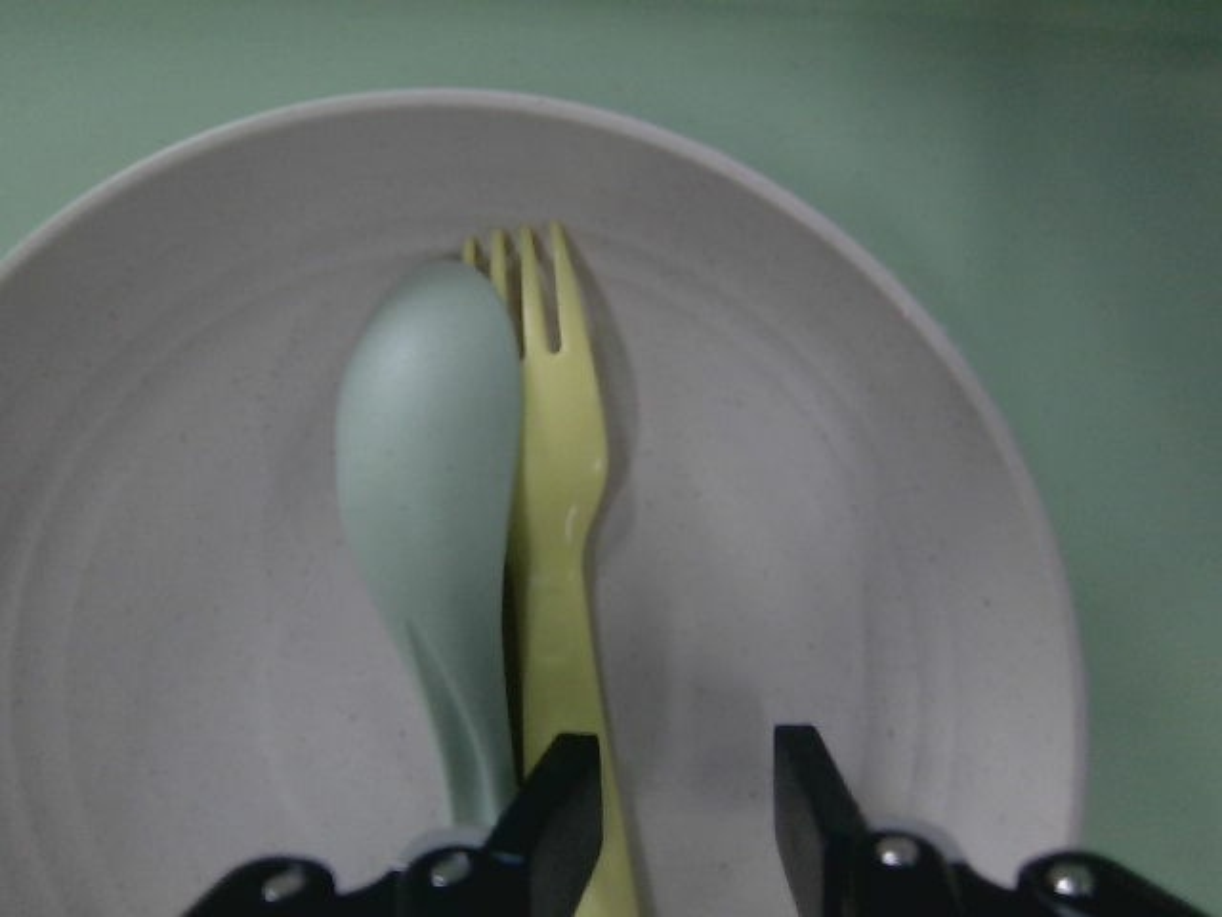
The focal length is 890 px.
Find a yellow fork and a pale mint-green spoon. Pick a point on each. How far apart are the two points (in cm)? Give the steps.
Yellow fork: at (562, 467), depth: about 15.8 cm
Pale mint-green spoon: at (430, 396), depth: about 15.0 cm
Offset across the image: about 2.5 cm
Depth offset = 15.8 - 15.0 = 0.8 cm
Straight-line distance = sqrt(offset across the image^2 + depth offset^2) = sqrt(2.5^2 + 0.8^2) = 2.6 cm
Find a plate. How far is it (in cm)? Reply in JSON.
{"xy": [825, 549], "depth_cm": 16.3}
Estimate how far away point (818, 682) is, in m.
0.16
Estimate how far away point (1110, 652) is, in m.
0.17
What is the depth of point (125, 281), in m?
0.15
